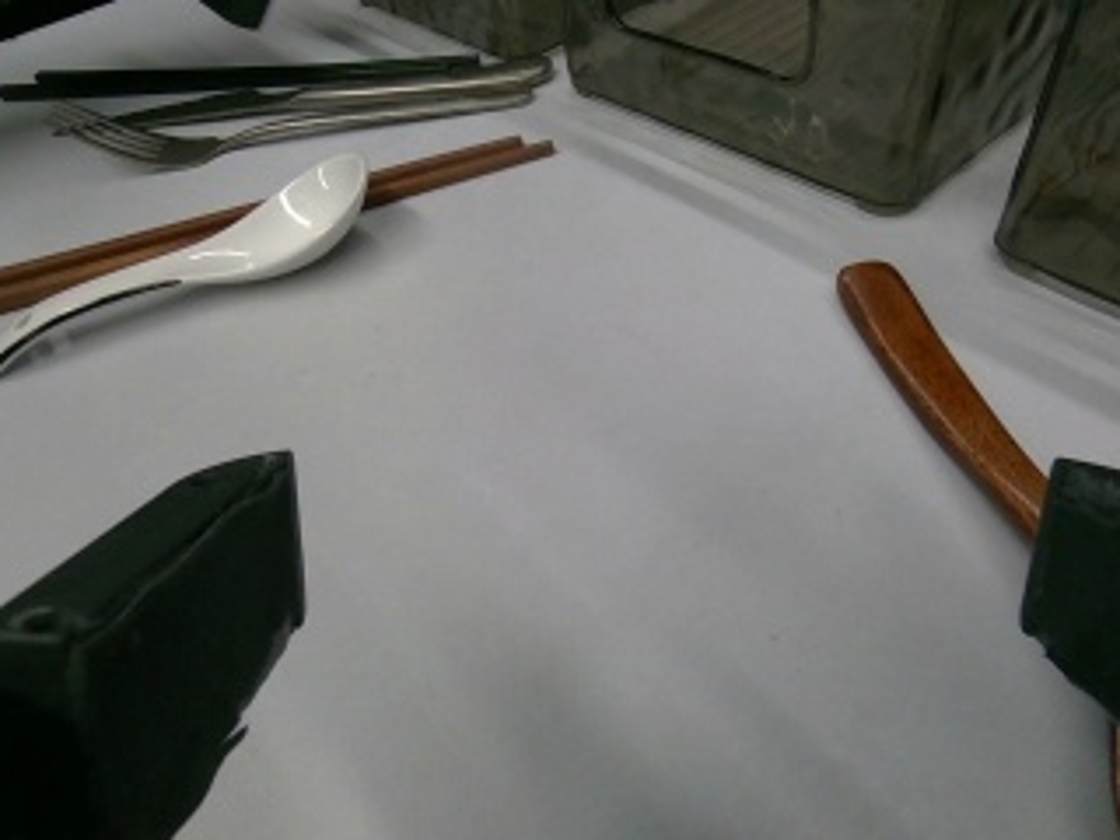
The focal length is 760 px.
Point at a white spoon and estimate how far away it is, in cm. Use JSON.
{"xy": [292, 229], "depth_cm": 24.1}
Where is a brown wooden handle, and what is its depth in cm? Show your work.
Position in the image: (901, 337)
Endpoints: (921, 414), (967, 382)
Size in the image = sqrt((967 - 921)**2 + (414 - 382)**2) = 56 px
Physical size ~ 1.3 cm
Depth = focal length * physical size / size in the image = 760 * 1.3 / 56 = 17.6 cm
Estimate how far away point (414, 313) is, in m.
0.224
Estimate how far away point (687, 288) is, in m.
0.213
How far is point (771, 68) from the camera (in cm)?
21.9
